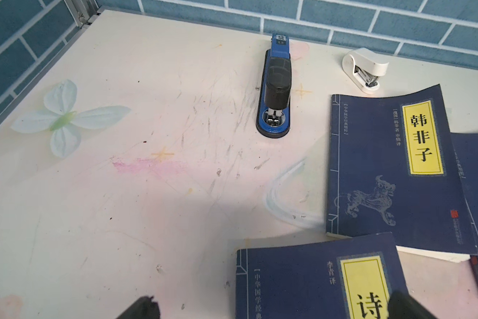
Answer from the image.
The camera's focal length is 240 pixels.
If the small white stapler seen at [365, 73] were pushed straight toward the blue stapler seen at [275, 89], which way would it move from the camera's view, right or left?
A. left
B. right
A
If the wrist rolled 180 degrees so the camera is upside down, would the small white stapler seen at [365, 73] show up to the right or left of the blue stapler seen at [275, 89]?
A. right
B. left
B
